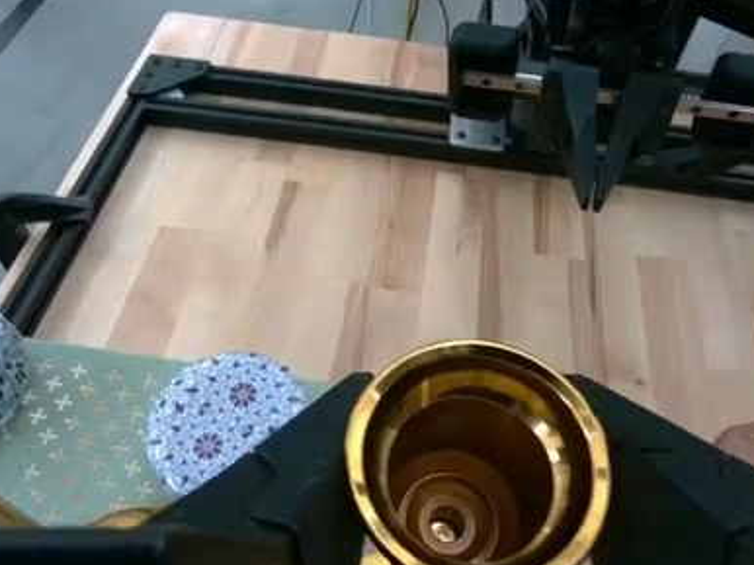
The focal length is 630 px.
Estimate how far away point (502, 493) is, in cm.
9.8
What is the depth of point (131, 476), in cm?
26.1
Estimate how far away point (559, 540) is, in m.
0.079
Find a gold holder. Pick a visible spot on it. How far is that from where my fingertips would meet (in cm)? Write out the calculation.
Where the fingertips would meet: pixel (470, 400), depth ≈ 11.0 cm
Gold holder: pixel (477, 458), depth ≈ 10.0 cm
Ahead = object depth − fingertip depth = 10.0 − 11.0 = -1.0 cm
Right of the fingertips ≈ 0.0 cm
Down from the fingertips ≈ 0.8 cm
Straight-line distance = √(ahead² + right² + down²) = √((-1.0)² + 0.0² + 0.8²) = 1.3 cm
